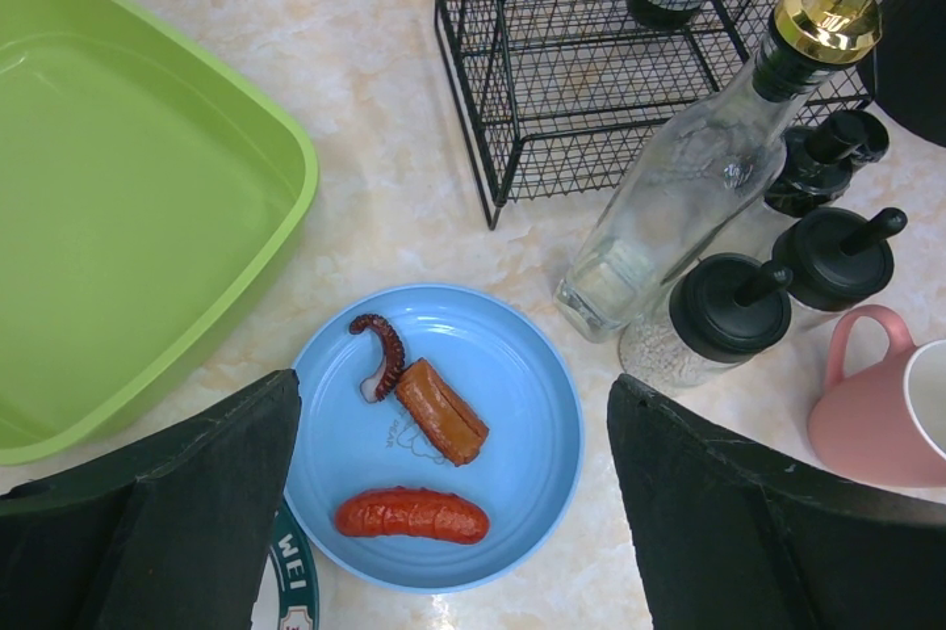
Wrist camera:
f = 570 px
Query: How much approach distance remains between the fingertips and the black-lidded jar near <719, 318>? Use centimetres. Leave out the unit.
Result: 12.0
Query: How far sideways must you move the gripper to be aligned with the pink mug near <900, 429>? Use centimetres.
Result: right: 25.7
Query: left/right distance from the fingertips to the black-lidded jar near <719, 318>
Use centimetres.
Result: right: 15.0
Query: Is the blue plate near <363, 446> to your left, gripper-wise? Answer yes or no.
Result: yes
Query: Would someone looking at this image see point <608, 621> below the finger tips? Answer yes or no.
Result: yes
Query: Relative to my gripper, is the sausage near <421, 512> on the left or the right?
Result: left
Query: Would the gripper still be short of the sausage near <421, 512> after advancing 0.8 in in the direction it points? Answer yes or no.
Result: yes
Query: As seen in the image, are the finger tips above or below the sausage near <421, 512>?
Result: above
